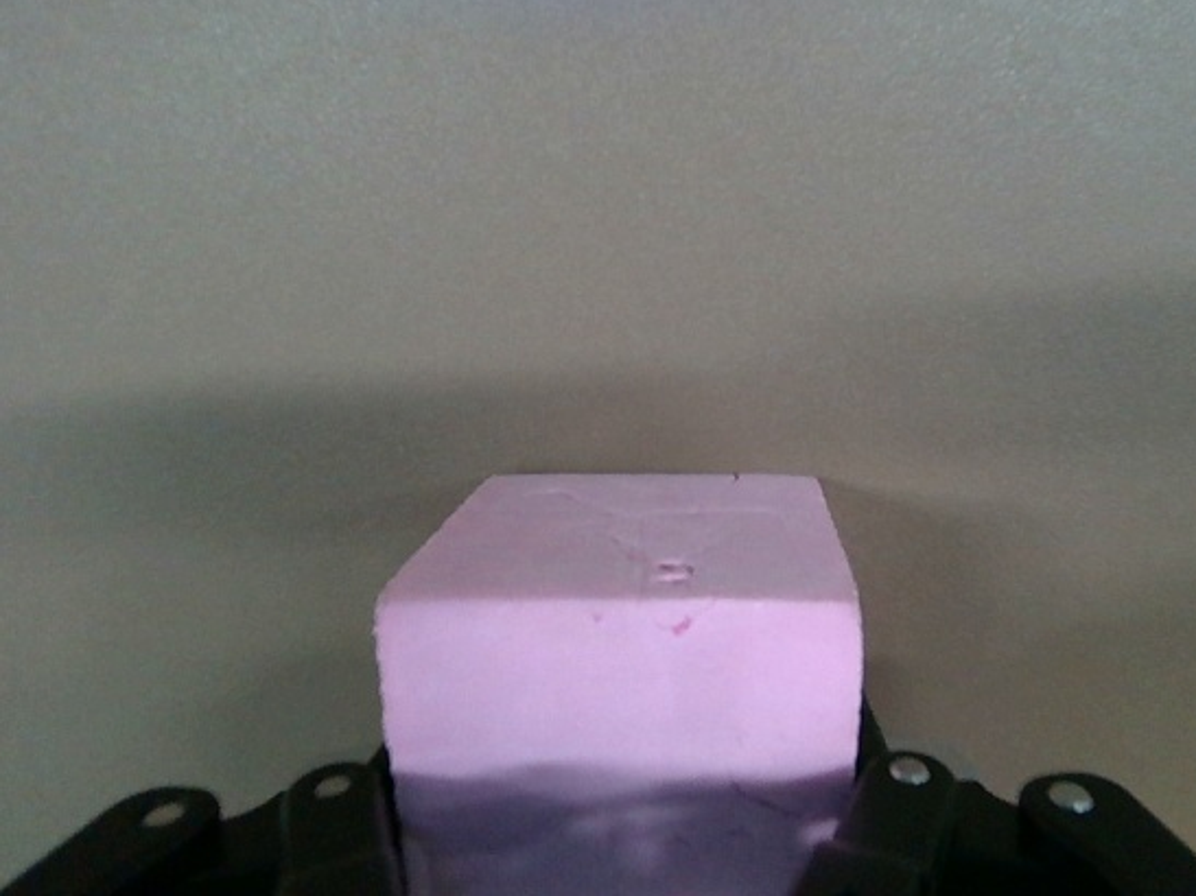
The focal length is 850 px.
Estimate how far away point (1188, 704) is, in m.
0.171
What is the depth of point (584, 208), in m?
0.159
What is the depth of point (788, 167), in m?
0.155
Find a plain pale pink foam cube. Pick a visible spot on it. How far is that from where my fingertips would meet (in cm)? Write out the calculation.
Where the fingertips would meet: at (648, 682), depth ≈ 16.4 cm
Plain pale pink foam cube: at (619, 656), depth ≈ 10.8 cm
Forward = object depth − fingertip depth = 10.8 − 16.4 = -5.6 cm
Right of the fingertips ≈ 0.0 cm
Down from the fingertips ≈ -2.4 cm
Straight-line distance = √(forward² + right² + down²) = √((-5.6)² + 0.0² + (-2.4)²) = 6.1 cm
